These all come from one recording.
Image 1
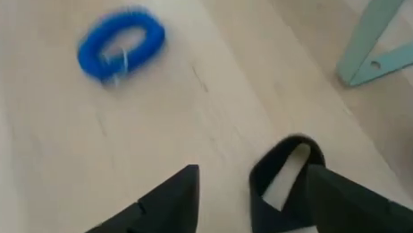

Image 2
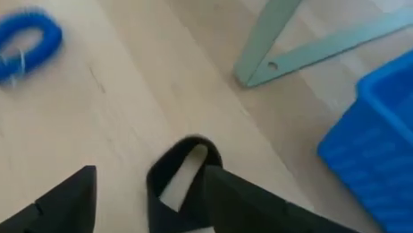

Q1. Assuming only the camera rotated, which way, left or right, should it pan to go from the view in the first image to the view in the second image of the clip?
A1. right

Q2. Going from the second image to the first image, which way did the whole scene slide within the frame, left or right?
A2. right

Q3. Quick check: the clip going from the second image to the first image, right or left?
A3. right

